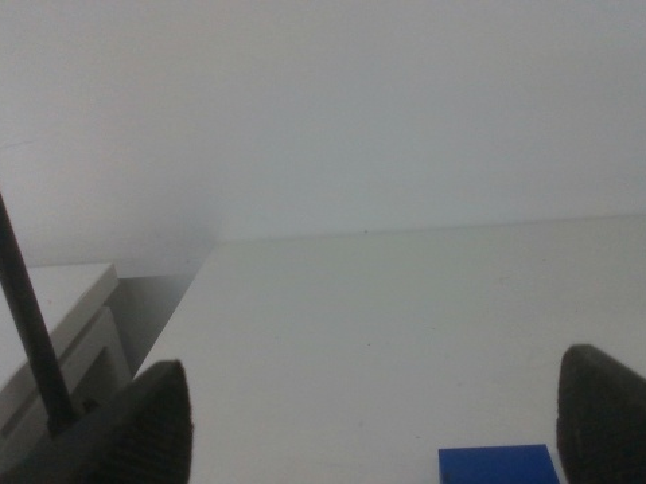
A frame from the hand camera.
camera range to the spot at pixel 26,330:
45 centimetres
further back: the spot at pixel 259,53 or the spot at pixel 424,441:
the spot at pixel 259,53
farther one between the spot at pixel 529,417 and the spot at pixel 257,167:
the spot at pixel 257,167
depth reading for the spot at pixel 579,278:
51 centimetres
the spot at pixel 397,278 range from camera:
55 centimetres
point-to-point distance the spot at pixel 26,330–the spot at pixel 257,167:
27 centimetres
